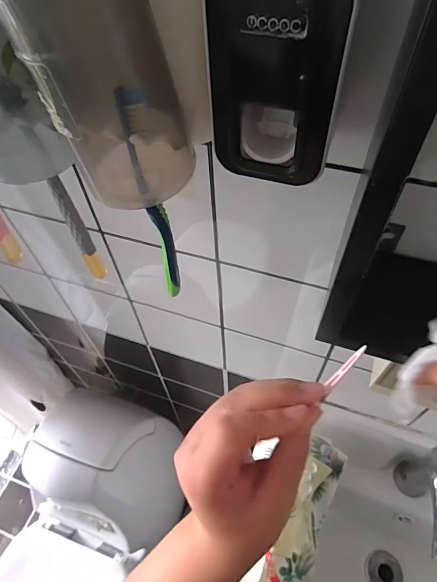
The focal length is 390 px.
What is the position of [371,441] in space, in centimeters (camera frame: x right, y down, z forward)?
(24.4, 24.1, 61.8)

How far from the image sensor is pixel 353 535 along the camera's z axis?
0.67 m

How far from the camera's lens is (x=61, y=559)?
3.133ft

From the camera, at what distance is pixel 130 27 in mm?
169

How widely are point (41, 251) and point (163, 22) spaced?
470 millimetres

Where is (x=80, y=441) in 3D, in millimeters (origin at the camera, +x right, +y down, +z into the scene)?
(-266, 288, 743)

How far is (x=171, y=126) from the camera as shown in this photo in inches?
8.19

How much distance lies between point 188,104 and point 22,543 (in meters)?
1.11

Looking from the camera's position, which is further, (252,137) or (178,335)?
(178,335)

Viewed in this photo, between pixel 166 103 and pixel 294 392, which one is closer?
pixel 166 103

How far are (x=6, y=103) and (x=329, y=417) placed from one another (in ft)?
1.96

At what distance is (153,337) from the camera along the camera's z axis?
0.71m

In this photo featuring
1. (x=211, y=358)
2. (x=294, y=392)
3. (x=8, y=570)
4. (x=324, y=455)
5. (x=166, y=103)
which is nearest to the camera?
(x=166, y=103)

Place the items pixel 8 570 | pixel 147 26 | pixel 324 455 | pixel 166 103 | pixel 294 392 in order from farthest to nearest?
pixel 8 570 → pixel 324 455 → pixel 294 392 → pixel 166 103 → pixel 147 26

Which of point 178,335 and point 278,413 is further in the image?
point 178,335

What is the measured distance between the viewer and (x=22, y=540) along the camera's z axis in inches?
36.93

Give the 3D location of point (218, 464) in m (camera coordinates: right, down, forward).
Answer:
(0.000, 0.094, 0.209)

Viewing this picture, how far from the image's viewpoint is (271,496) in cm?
23.0

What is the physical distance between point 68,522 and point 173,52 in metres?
1.08

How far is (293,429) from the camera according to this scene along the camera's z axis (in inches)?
8.52

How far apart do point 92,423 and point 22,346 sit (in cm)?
30.5

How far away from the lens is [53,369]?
1.05 m

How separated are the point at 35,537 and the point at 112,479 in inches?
15.75
